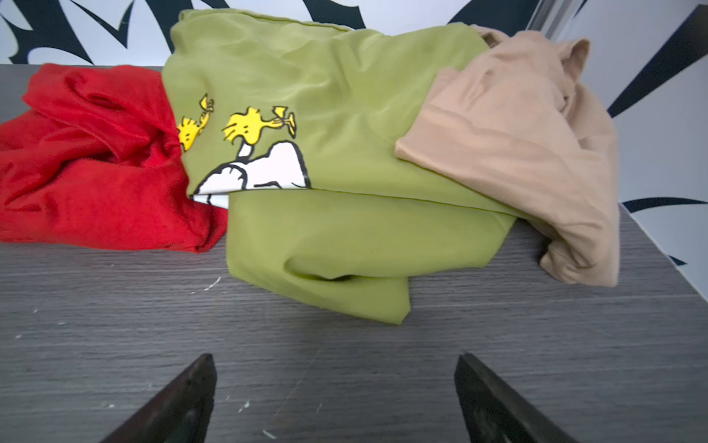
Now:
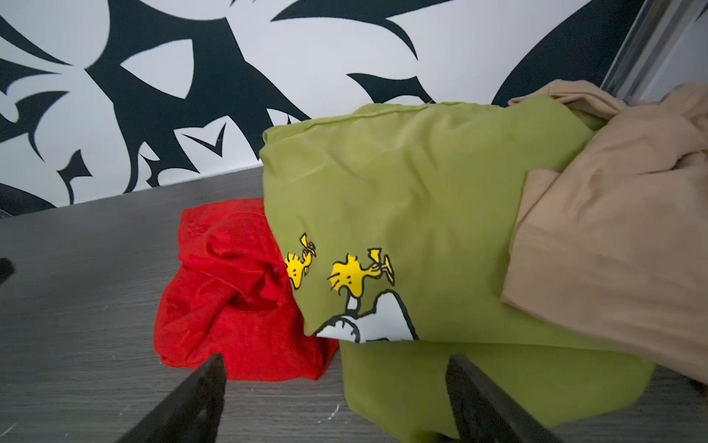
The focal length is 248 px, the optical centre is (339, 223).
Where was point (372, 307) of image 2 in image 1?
[265, 152]
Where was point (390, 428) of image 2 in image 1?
[265, 264]
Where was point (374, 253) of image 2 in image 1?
[279, 109]
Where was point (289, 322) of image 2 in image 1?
[170, 184]
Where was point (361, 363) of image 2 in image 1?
[247, 211]
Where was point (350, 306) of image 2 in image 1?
[242, 153]
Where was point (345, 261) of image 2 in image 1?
[245, 113]
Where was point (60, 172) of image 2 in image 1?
out of view
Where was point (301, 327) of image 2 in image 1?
[184, 188]
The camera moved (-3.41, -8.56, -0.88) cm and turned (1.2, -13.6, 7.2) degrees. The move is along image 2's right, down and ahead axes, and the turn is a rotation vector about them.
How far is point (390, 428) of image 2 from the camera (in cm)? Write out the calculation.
Match in image 1: (265, 264)
Lens distortion: small, but non-square pixels can throw off triangulation
Estimated depth ≈ 14.4 cm
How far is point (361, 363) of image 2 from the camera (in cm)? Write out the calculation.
Match in image 1: (247, 211)
Lens distortion: small, but non-square pixels can throw off triangulation
Estimated depth ≈ 16.4 cm
